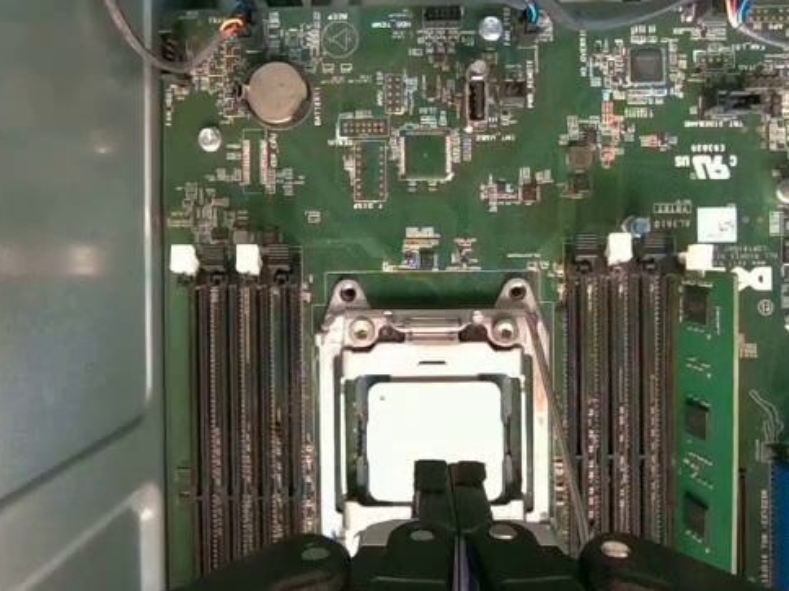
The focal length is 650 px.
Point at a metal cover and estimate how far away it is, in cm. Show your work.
Location: (423, 324)
Edges: (319, 415), (555, 409)
Size in pixels = √((555 - 319)² + (415 - 409)²) = 236 px
Actual size ≈ 7.8 cm
Distance = focal length × actual size / size in pixels = 650 × 7.8 / 236 = 21.5 cm
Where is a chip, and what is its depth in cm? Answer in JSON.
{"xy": [436, 435], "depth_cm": 20.6}
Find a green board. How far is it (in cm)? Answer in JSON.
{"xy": [436, 199], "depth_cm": 21.5}
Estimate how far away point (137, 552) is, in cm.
20.8
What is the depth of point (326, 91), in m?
0.217
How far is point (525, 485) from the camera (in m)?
0.211
